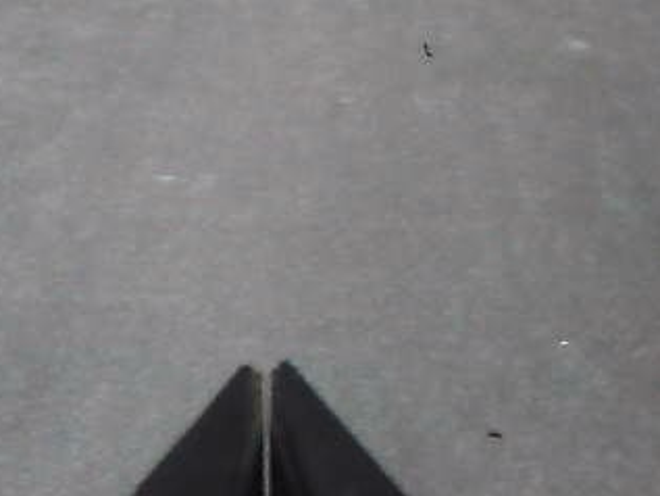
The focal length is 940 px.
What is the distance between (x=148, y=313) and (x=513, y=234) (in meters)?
0.136

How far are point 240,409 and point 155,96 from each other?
33.0cm

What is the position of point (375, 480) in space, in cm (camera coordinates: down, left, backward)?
(2.2, -0.4, -9.4)

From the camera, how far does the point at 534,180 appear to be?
38.2 cm

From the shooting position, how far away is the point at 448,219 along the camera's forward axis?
0.357 m

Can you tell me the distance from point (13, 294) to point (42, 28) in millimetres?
211

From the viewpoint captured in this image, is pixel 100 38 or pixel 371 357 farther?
pixel 100 38

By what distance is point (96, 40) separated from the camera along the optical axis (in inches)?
18.23

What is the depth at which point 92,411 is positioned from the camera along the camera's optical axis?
273 mm

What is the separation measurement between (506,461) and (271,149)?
17.2 centimetres

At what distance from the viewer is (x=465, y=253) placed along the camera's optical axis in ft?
1.119

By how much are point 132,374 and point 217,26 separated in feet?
0.820

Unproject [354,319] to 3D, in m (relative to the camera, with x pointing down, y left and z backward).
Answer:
(0.023, -0.008, -0.311)

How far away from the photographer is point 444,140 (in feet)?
1.320

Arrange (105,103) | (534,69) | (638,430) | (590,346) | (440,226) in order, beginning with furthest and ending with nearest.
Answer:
(534,69) > (105,103) > (440,226) > (590,346) > (638,430)

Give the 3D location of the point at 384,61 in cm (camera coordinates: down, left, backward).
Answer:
(-9.1, -2.7, -46.0)

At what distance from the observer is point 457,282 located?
32.8 centimetres

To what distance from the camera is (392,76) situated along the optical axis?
0.448 metres

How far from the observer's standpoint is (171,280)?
32.0cm

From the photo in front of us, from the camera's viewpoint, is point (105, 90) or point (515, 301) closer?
point (515, 301)

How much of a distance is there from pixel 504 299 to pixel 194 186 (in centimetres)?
12.6

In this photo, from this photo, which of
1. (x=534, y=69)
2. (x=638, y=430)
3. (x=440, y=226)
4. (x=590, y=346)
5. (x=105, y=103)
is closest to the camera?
(x=638, y=430)

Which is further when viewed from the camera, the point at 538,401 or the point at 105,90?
the point at 105,90
